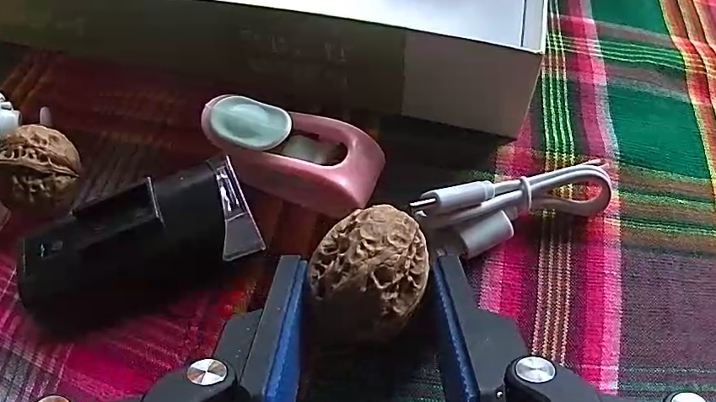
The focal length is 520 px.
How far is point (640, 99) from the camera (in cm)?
16.5
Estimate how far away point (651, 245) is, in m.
0.131
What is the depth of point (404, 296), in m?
0.106
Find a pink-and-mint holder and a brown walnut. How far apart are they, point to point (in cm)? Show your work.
Pink-and-mint holder: pixel (292, 151), depth ≈ 13.1 cm
Brown walnut: pixel (368, 273), depth ≈ 10.2 cm
Gap in the image plane ≈ 3.1 cm
Depth gap = 13.1 - 10.2 = 2.9 cm
Straight-line distance = √(gap in the image plane² + depth gap²) = √(3.1² + 2.9²) = 4.2 cm
